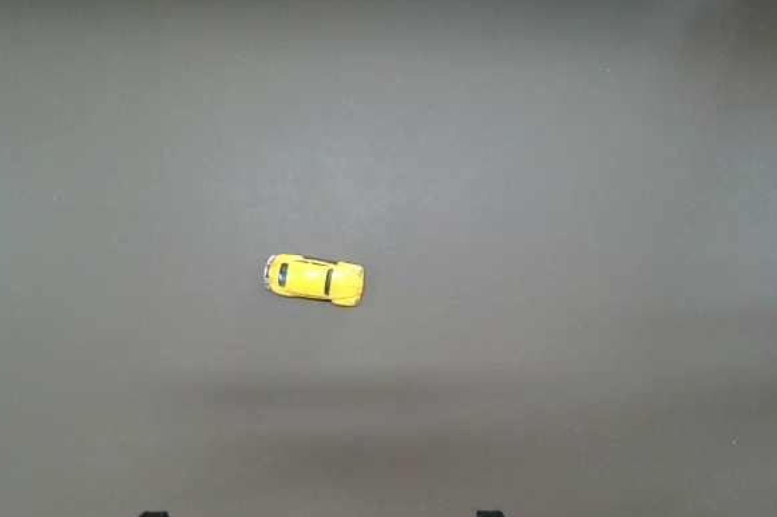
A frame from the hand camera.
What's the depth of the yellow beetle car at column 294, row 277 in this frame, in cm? 56.1 centimeters from the camera.
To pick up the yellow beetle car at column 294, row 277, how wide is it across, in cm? About 4.4 centimeters across.
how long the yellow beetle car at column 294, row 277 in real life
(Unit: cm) Maybe 11.1 centimeters.
